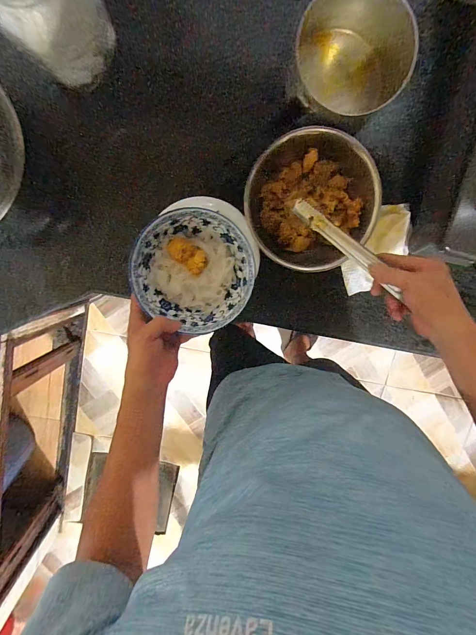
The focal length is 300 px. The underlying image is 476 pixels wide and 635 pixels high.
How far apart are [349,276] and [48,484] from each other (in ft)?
5.309

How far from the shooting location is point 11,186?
18.89 inches

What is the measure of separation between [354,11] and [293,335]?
37.72 inches

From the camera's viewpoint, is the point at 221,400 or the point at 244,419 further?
the point at 221,400

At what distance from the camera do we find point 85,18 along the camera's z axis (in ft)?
1.428

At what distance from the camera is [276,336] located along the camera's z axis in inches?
50.01

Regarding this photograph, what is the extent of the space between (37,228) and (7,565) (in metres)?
1.231

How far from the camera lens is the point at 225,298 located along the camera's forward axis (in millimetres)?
465

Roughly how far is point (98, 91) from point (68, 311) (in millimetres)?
834

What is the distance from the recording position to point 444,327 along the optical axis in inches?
14.15

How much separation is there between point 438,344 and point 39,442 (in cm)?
160.3

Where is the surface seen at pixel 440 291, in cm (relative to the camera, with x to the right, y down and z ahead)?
(24.6, -3.2, 35.8)

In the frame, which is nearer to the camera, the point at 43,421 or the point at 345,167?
the point at 345,167

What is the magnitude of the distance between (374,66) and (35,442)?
1.747m

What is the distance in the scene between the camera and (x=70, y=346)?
3.987ft

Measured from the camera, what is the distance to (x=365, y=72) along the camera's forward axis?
1.758 ft

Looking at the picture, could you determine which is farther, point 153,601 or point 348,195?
point 348,195

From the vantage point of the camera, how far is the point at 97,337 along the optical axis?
51.35 inches

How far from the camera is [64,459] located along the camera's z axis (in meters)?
1.379

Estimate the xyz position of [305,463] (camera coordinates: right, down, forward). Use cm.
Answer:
(5.8, 12.4, 25.2)

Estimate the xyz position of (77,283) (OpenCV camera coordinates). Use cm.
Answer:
(-42.5, -9.0, 78.1)

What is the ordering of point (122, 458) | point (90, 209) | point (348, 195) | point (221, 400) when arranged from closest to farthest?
point (122, 458) → point (221, 400) → point (348, 195) → point (90, 209)

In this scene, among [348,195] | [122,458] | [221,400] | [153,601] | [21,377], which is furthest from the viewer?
[21,377]
